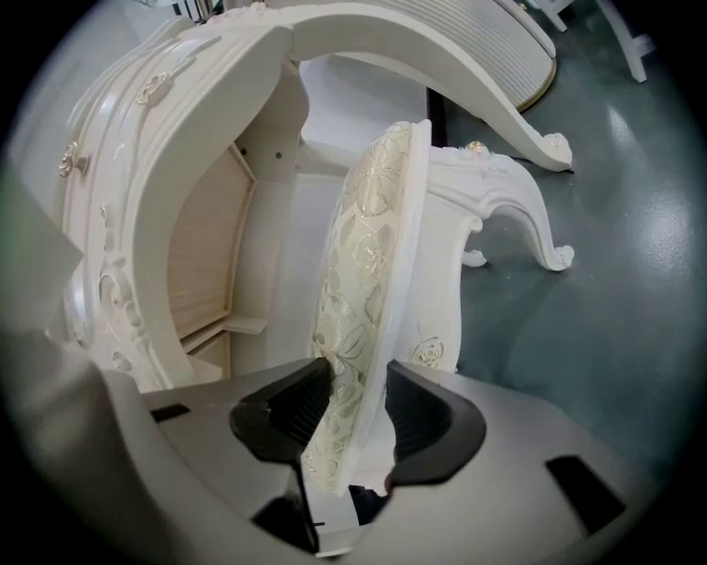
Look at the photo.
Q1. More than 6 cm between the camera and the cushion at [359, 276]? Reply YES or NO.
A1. YES

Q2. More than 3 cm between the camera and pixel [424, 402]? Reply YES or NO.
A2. YES

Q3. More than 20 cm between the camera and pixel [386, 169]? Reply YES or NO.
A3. NO

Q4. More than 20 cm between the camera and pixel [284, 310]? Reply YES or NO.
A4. YES

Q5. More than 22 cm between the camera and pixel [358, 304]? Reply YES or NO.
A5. NO

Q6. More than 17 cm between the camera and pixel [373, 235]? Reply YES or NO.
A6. NO

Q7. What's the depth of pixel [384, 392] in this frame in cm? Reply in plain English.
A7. Looks like 9.3 cm.

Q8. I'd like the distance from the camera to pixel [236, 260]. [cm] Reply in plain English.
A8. Roughly 34.7 cm.

